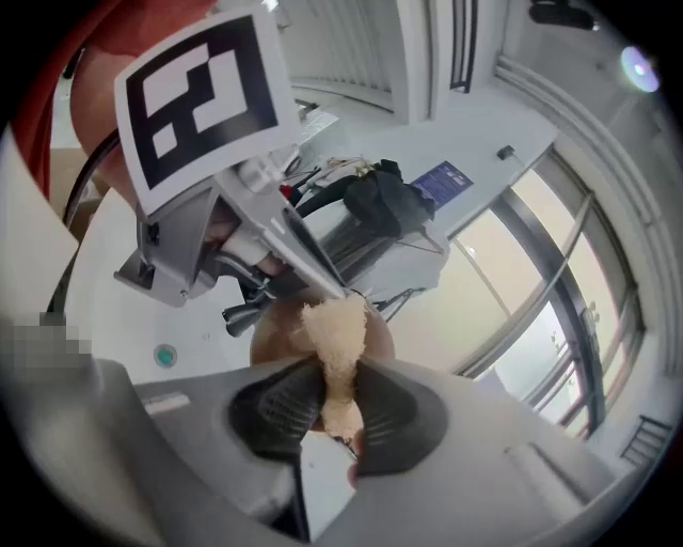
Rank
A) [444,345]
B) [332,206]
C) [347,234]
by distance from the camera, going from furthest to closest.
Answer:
1. [444,345]
2. [347,234]
3. [332,206]

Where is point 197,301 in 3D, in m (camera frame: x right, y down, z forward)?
(-0.371, 0.070, 0.326)

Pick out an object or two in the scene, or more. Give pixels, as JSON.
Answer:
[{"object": "fluffy beige scrubber", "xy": [336, 331]}]

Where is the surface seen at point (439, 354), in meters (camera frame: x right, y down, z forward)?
(0.762, 0.635, 1.092)

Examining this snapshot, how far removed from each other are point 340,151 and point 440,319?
144.5 centimetres

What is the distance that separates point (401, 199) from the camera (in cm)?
64.7

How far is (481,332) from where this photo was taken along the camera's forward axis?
3.333 feet

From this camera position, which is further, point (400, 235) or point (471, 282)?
point (471, 282)

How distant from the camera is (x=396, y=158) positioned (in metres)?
1.14

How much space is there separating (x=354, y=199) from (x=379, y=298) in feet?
1.50

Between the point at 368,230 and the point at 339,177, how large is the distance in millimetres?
383

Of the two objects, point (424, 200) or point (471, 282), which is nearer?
point (424, 200)

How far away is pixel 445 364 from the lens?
1059 millimetres

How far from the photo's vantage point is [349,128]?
1398 mm

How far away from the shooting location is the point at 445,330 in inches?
43.84

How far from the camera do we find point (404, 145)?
1140mm

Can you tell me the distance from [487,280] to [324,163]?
1.54 metres

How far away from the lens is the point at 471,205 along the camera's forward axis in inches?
35.23
